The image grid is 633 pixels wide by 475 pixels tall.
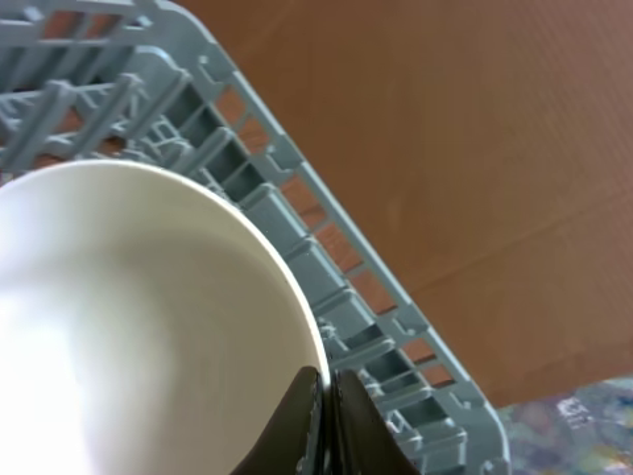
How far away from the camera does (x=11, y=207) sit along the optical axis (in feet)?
0.368

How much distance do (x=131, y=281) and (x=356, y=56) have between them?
42.9 centimetres

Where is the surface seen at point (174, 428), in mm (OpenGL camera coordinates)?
(-42, -57, -129)

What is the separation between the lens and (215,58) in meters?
0.354

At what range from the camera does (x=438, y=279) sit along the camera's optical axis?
54.9 centimetres

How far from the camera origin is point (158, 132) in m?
0.368

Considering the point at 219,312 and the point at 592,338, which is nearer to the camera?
the point at 219,312

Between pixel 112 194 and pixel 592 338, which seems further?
pixel 592 338

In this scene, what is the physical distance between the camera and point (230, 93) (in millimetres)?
367

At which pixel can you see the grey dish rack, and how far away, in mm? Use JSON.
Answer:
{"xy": [363, 317], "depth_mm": 395}

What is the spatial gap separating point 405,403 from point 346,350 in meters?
0.082

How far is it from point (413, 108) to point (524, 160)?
0.135m

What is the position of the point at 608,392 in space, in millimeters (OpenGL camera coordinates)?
(368, -195, -527)

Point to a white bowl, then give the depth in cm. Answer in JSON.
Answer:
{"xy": [107, 331], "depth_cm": 13.3}

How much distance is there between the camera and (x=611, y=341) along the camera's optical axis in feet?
1.641

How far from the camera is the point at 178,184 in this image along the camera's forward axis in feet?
0.364

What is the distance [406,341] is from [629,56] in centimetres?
34.7

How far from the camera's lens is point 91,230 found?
12.3cm

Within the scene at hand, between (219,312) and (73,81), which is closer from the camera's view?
(219,312)
